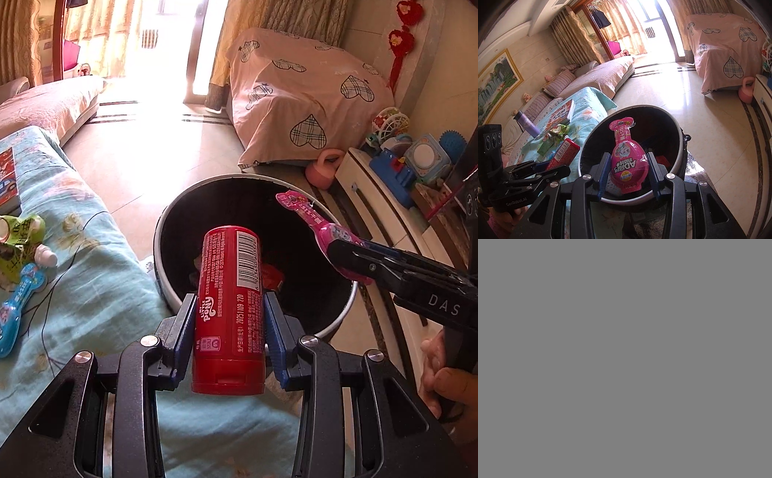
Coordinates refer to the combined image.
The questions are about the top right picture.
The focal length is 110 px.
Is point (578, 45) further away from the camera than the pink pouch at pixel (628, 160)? Yes
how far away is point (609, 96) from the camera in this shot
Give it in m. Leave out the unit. 1.355
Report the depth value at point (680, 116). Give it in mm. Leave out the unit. 850
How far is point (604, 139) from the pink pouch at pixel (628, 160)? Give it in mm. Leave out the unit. 174
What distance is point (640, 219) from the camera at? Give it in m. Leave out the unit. 0.269
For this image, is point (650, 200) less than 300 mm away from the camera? Yes
